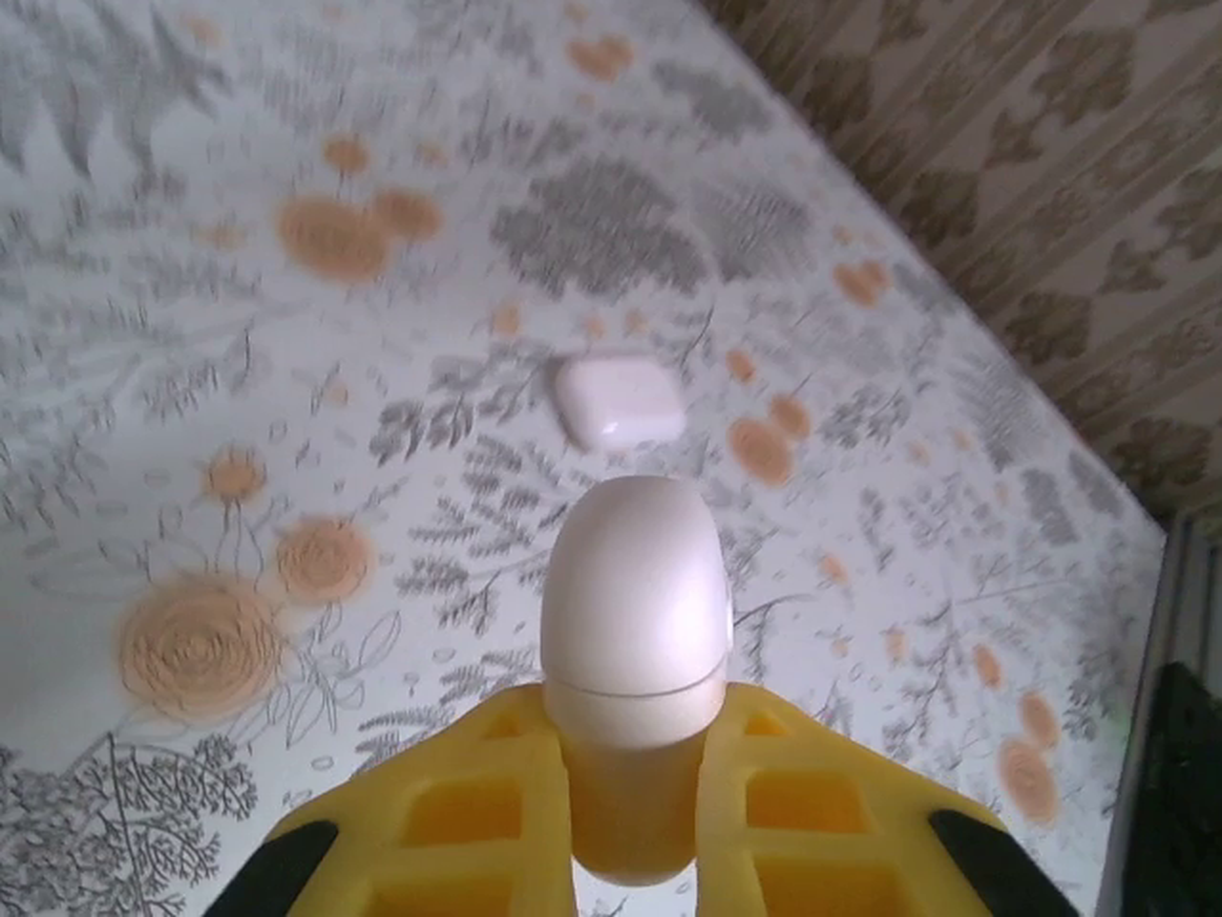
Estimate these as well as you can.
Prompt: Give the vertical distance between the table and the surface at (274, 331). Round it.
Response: 0cm

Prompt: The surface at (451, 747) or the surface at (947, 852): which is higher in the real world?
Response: the surface at (947, 852)

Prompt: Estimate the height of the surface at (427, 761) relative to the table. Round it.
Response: 16cm

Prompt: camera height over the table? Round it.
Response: 23cm

